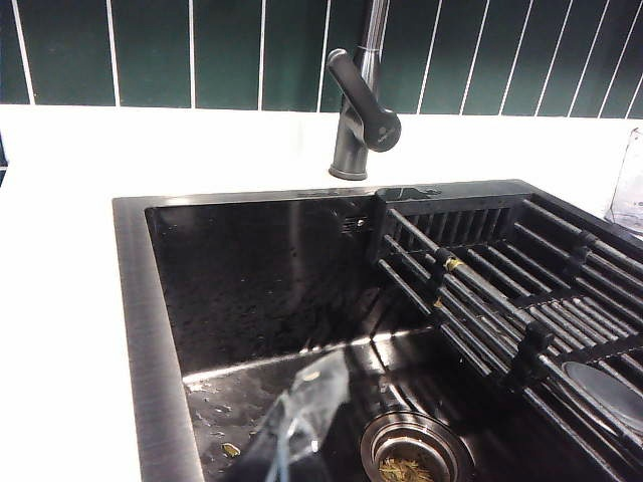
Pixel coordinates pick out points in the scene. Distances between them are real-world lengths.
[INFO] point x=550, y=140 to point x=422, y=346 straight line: 16.5 inches
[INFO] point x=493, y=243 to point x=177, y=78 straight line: 16.5 inches
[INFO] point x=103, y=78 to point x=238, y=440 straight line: 15.3 inches
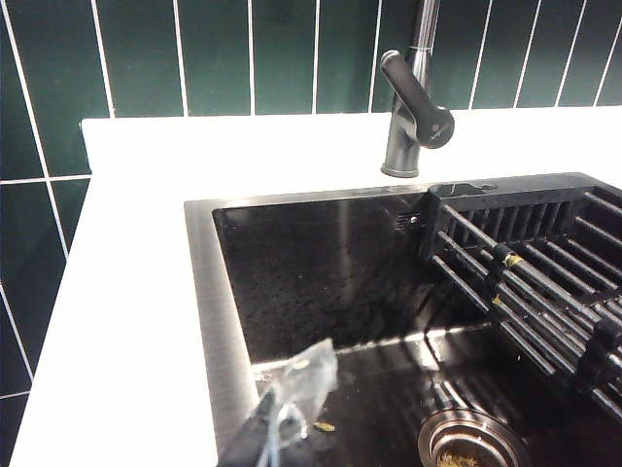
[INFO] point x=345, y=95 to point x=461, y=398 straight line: 15.2 inches
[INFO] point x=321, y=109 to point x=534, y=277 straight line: 12.9 inches
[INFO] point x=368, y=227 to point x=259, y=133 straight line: 7.1 inches
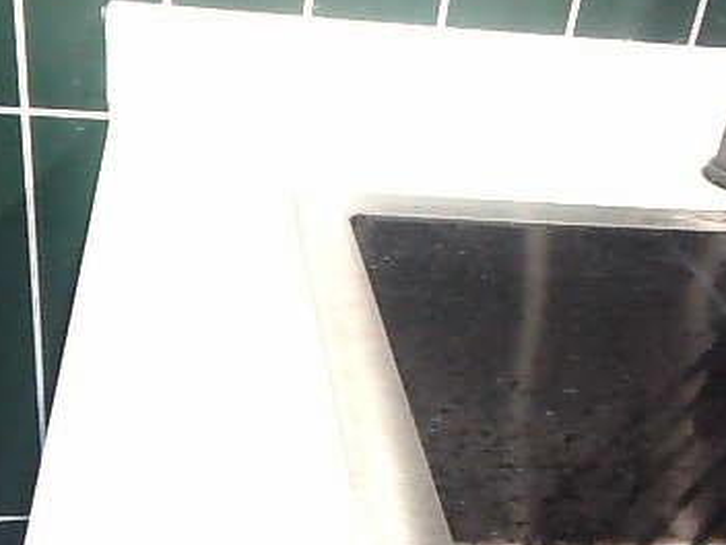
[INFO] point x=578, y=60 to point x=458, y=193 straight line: 5.4 inches
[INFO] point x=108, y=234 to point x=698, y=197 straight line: 12.2 inches
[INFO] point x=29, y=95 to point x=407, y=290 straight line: 9.6 inches
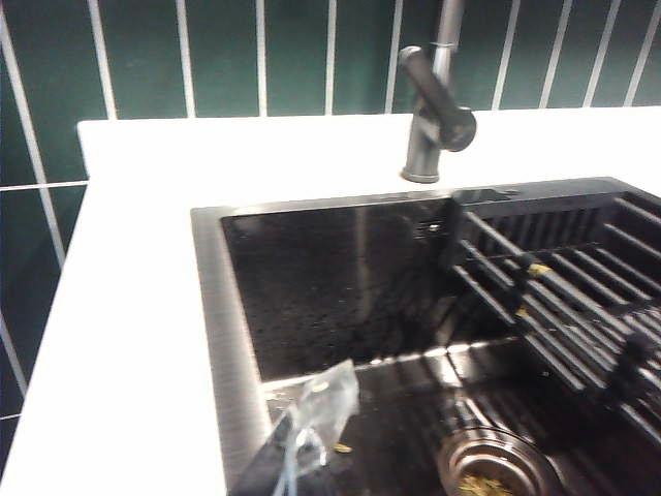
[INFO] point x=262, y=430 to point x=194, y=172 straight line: 14.7 inches
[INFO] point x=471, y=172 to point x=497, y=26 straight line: 7.0 inches
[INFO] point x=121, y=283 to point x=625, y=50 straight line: 27.4 inches
